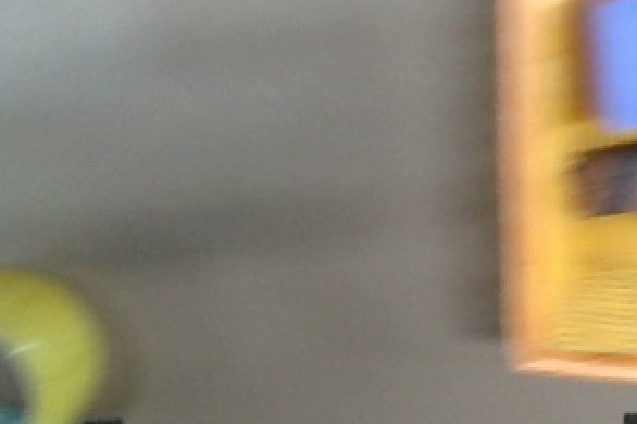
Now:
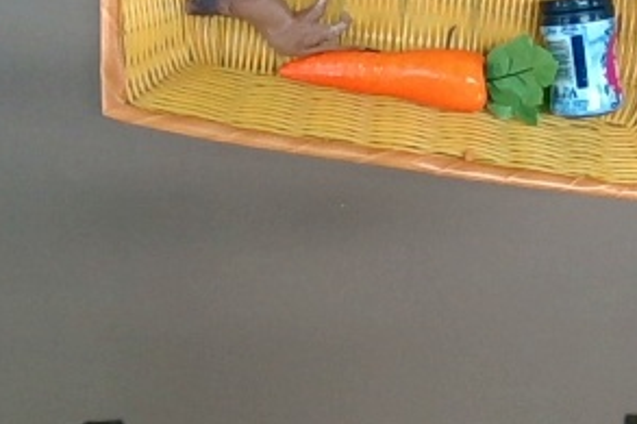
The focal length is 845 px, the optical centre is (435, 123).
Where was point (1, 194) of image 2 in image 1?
out of view
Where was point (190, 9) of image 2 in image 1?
[583, 208]
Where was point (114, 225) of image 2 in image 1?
out of view
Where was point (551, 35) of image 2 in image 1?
out of view
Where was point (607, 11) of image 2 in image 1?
out of view
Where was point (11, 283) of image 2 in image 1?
out of view
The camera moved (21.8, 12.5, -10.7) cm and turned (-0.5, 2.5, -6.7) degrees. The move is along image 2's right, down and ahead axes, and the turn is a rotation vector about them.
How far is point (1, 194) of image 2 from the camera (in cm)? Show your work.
Match in image 1: out of view, so can't triangulate
Depth ≈ 60.4 cm
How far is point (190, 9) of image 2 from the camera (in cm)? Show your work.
Match in image 1: (583, 208)
Lens distortion: small
Corrected for the turn = (583, 208) rotated by (0.5, -2.5, 6.7) degrees = (535, 214)
Disparity in x = 535 - 190 = 345 px
Pixels from centre = 535 - 435 = 100 px
Depth = (focal length * move right - pixels from centre * move ahead) / disparity = (845 * 21.8 - 100 * (-10.7)) / 345 = (18421 - (-1070)) / 345 = 19491 / 345 = 56.5 cm
